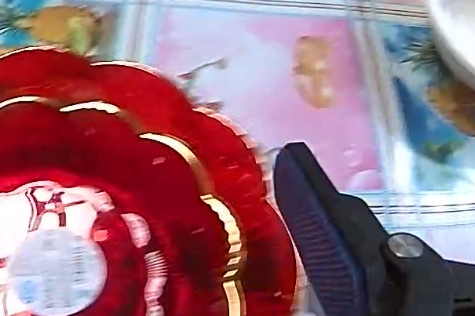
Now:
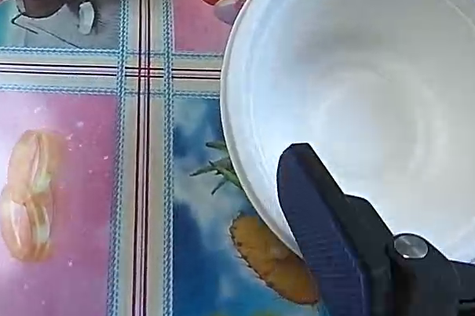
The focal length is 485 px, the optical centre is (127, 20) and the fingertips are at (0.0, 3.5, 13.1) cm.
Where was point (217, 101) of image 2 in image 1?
[404, 26]
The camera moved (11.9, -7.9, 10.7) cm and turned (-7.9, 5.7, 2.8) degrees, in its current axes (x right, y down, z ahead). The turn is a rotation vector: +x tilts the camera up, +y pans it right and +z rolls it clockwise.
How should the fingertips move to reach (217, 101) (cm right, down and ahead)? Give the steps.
Match in image 1: (404, 26)
Lens distortion: large, but it mostly cancels out here
With the camera's turn undone = (404, 26) rotated by (7.9, -5.7, -2.8) degrees = (344, -52)
Shift in y = -52 - 101 = -153 px
Pixels from centre = -52 - 20 = -72 px
Depth = (focal length * move down - pixels from centre * move ahead) / shift = (485 * (-7.9) - (-72) * 10.7) / (-153) = (-3831.5 - (-770.4)) / (-153) = -3061.1 / (-153) = 20.0 cm
Right of the camera = (x - centre x) * depth / focal length = (217 - 127) * 20.0 / 485 = 3.7 cm
Down from the camera = (y - centre y) * depth / focal length = (101 - 20) * 20.0 / 485 = 3.3 cm
From the fingertips = (right, down, depth) - fingertips = (3.7, 3.3, 20.0) - (0.0, 3.5, 13.1) = (3.7, -0.2, 6.9) cm
Would closing now pinch that exact spot? no
